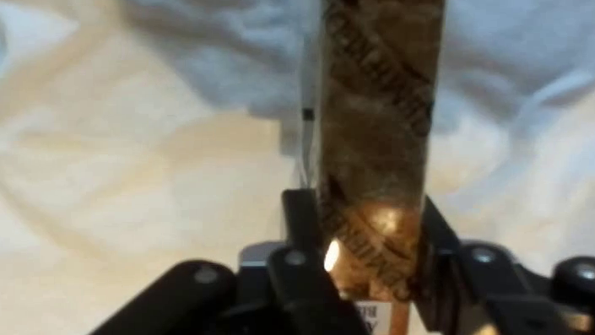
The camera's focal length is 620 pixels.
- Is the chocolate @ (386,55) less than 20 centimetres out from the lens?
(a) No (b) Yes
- b
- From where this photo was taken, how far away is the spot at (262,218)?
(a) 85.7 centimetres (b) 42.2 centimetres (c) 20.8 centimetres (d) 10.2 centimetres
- c
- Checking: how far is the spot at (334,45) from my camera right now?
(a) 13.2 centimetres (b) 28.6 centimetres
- a
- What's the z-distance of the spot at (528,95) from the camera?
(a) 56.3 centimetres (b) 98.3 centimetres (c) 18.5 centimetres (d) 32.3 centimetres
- c
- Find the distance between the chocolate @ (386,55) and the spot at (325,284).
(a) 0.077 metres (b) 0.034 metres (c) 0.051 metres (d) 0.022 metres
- c
